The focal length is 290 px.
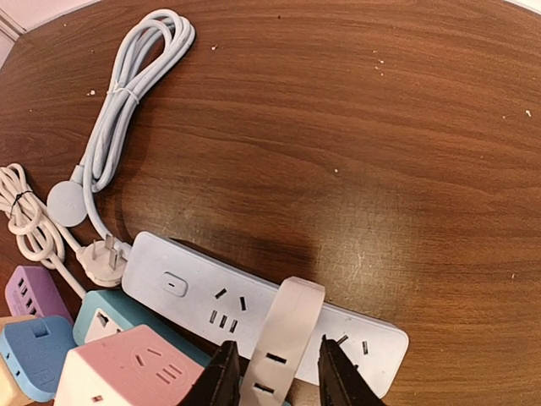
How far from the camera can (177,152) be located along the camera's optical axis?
0.207 meters

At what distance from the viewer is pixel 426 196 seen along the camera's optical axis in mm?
171

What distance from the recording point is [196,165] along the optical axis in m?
0.202

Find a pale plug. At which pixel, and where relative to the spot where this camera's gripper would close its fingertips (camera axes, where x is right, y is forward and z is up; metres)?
(283, 334), offset (0.002, 0.018, -0.001)

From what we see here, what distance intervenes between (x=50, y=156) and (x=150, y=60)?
0.480 ft

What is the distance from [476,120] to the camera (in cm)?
17.5

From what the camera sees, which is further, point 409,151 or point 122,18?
point 122,18

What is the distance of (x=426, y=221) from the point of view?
0.167 metres

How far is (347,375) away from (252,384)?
1.97 inches

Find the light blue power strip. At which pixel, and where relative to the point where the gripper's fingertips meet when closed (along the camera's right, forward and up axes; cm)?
[187,283], offset (-5.2, 6.3, 0.7)

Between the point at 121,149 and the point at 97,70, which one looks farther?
the point at 97,70

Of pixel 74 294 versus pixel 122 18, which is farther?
pixel 122 18

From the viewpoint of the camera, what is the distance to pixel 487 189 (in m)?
0.163

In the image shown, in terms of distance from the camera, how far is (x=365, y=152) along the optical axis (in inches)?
7.24

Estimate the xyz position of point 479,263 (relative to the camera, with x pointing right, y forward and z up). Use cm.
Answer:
(13.7, 15.4, -4.2)

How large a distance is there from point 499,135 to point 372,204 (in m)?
0.122

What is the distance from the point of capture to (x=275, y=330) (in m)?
0.111

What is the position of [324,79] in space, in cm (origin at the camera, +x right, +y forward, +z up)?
(3.7, 20.1, 9.2)

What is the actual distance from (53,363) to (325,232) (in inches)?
8.10
